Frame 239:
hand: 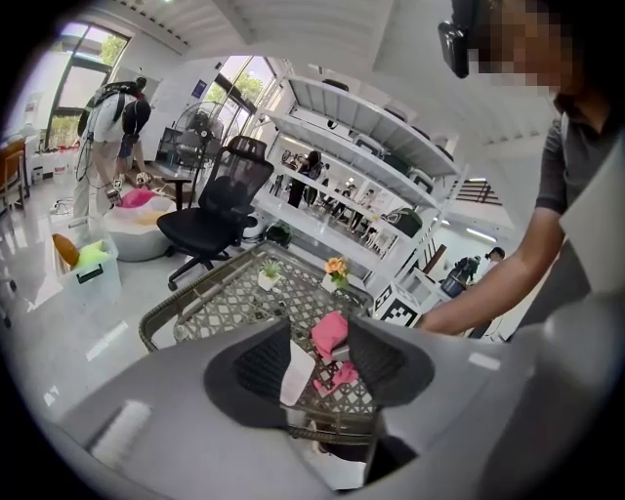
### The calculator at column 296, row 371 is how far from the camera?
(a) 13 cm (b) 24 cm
b

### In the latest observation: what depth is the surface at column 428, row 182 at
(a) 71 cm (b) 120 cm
b

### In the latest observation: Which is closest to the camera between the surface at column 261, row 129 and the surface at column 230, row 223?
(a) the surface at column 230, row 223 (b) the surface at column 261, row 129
a

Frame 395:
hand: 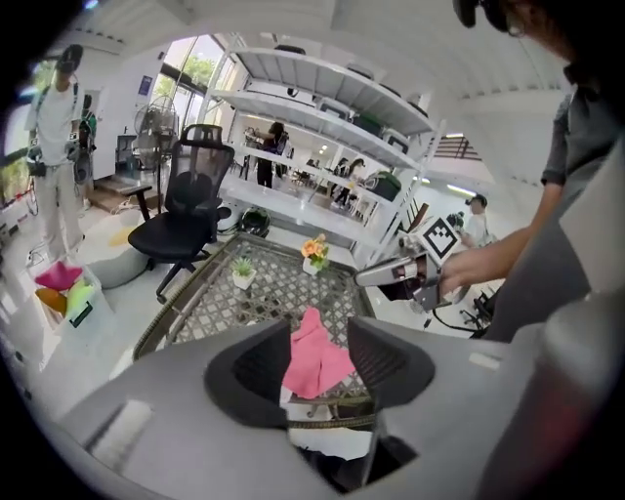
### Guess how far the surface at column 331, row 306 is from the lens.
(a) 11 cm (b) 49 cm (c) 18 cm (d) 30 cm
b

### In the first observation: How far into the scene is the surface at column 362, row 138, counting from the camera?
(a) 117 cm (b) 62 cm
a

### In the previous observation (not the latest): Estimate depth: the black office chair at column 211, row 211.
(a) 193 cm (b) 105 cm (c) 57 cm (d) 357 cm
b

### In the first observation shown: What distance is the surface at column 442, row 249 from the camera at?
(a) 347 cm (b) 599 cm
a

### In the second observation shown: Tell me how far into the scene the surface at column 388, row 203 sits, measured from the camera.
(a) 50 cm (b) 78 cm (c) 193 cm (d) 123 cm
d

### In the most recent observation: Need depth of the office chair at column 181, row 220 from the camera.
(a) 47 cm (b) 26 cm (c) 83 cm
c

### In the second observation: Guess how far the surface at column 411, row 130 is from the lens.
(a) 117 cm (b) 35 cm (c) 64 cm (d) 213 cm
a

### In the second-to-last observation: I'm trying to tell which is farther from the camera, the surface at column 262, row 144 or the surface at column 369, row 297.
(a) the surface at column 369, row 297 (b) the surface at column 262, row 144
b

